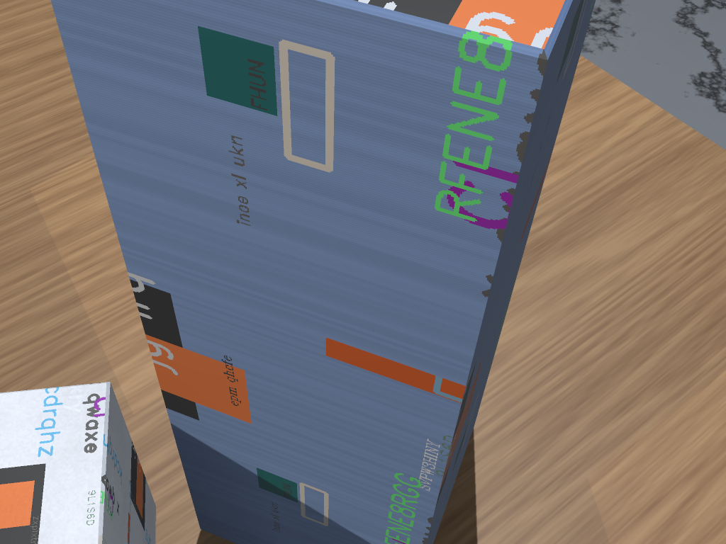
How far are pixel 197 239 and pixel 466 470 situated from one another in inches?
6.75

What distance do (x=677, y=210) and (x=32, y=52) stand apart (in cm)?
32.8

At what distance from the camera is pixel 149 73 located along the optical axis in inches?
4.99

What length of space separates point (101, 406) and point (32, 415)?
17 millimetres

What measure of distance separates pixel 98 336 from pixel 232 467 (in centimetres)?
12.0

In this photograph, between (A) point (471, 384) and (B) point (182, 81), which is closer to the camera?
(B) point (182, 81)

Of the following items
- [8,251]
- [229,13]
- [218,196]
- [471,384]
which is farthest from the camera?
[8,251]

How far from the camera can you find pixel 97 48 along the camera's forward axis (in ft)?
0.417

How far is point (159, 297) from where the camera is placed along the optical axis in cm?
17.5

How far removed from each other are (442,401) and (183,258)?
0.057 m

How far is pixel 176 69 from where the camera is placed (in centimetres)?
12.4

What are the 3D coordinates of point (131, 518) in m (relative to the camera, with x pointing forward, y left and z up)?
(0.232, 0.064, -0.068)

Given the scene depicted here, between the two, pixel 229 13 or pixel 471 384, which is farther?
pixel 471 384

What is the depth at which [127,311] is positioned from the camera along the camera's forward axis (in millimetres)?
331

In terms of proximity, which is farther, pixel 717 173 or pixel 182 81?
pixel 717 173

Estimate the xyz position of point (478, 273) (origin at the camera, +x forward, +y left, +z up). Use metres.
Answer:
(0.132, -0.018, 0.000)

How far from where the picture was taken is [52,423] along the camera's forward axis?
0.210 meters

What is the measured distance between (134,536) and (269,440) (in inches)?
2.36

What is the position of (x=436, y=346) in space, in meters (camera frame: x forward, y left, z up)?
(0.151, -0.013, -0.013)

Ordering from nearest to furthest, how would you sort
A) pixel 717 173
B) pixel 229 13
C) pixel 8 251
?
pixel 229 13 < pixel 8 251 < pixel 717 173

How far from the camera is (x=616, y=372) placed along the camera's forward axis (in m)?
0.321

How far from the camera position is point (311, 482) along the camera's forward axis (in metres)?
0.215

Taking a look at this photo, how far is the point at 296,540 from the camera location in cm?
24.9
